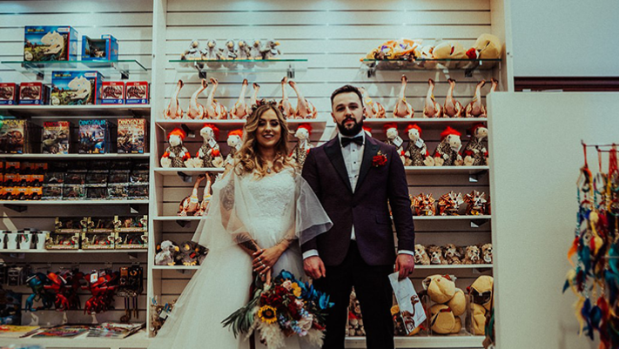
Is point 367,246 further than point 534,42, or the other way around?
point 534,42

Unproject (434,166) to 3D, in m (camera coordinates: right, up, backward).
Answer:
(0.86, 0.05, -3.49)

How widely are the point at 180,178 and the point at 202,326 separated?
1.52 meters

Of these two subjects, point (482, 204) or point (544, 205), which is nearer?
point (544, 205)

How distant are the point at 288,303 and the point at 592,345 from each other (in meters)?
1.28

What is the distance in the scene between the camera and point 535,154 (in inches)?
70.1

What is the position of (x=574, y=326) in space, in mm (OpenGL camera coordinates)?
(903, -522, -1711)

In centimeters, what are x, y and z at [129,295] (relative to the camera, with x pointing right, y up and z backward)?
(-127, -85, -346)

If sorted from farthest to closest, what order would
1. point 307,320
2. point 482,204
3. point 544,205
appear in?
point 482,204, point 307,320, point 544,205

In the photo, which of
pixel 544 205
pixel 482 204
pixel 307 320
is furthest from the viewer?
pixel 482 204

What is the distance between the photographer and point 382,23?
395 cm

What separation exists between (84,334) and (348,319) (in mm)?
1721

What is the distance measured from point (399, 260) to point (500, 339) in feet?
3.05

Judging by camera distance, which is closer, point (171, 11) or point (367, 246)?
point (367, 246)

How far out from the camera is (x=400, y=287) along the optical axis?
2.66 meters

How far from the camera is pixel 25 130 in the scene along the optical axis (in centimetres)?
356

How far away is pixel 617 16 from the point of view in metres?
4.10

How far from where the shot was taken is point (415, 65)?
378cm

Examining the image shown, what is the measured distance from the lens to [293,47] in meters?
3.94

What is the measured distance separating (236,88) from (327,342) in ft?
6.80

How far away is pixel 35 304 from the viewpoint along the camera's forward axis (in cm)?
348

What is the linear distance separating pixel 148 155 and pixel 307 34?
1519mm

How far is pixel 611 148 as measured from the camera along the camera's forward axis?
1.77 meters
